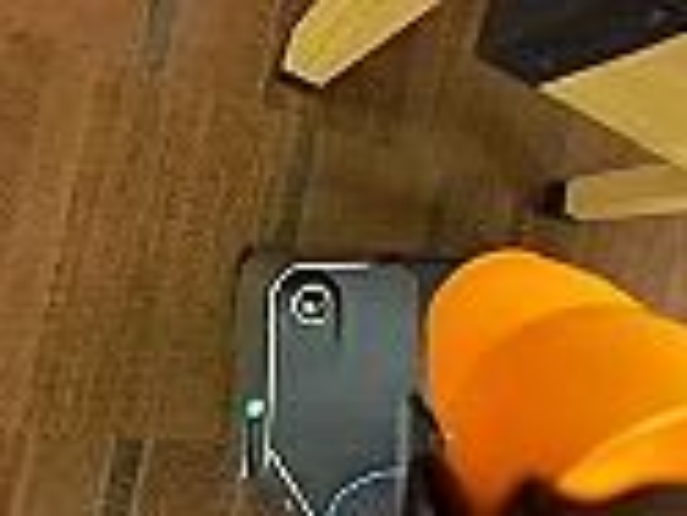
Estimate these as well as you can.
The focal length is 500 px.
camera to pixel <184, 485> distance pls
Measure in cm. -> The depth is 88.2 cm.
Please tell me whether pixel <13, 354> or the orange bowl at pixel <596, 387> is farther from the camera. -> Pixel <13, 354>.
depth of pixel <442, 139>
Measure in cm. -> It's about 106.6 cm away.
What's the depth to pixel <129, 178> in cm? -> Looks like 85.0 cm.
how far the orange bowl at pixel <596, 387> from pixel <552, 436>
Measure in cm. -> Looks like 1.5 cm.
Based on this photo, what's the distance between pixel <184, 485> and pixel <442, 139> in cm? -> About 83.7 cm.
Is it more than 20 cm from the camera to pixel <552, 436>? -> nope
